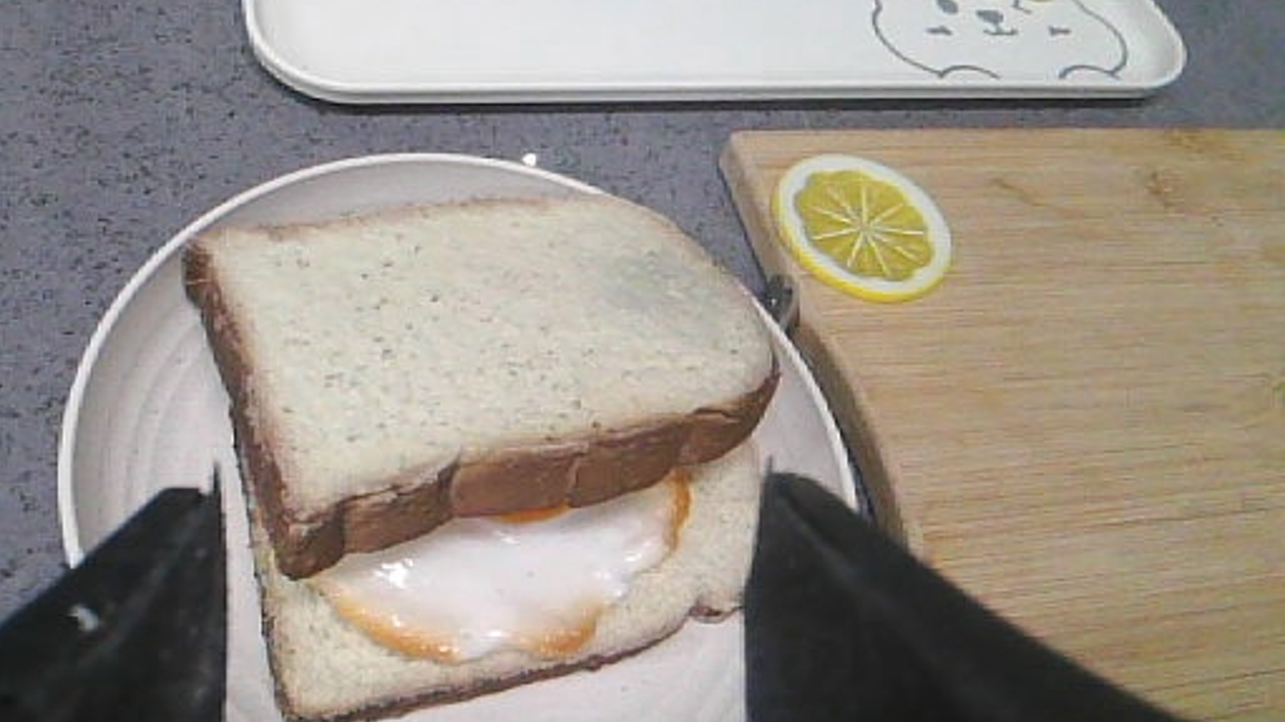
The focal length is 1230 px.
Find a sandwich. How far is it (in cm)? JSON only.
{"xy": [499, 401], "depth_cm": 28.8}
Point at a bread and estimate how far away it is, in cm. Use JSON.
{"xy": [511, 353], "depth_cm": 30.3}
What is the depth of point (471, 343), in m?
0.30
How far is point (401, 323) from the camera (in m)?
0.30
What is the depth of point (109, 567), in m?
0.09
